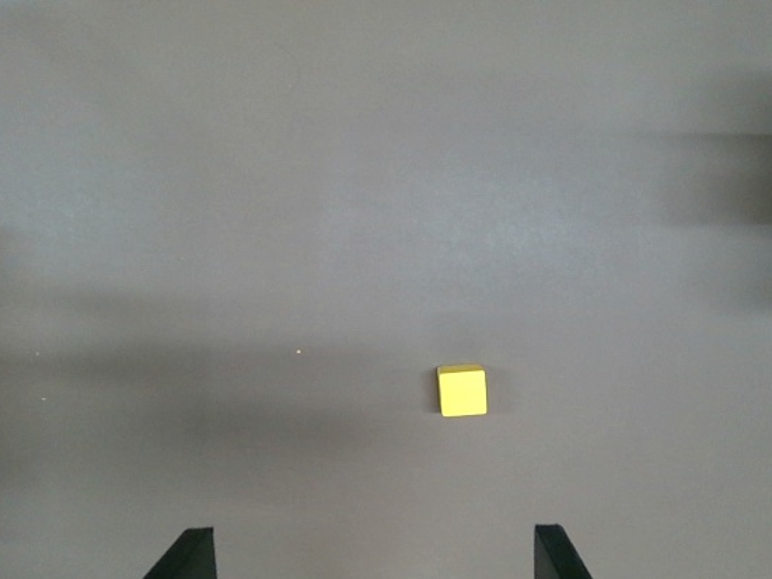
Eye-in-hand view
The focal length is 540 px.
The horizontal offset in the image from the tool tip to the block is 2.8 in to the right.
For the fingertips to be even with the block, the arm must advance 16.9 in.
